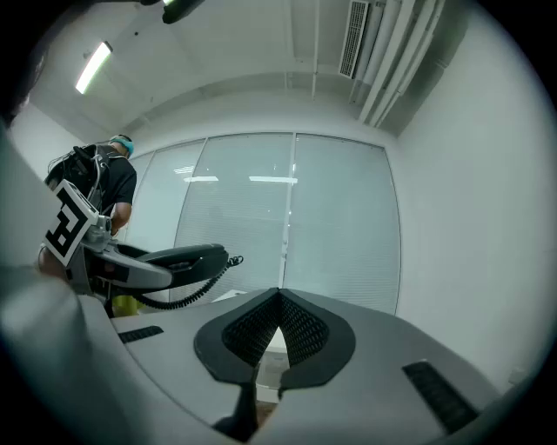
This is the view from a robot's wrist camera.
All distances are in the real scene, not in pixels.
Q: How far is the spot at (x=245, y=215) away from the spot at (x=369, y=272)?
A: 112.9 cm.
Q: How far is the spot at (x=211, y=153) away from the spot at (x=295, y=288)?
A: 158.0 cm.
Q: How far is the spot at (x=270, y=134) away from the spot at (x=231, y=202)?
A: 86.7 cm.
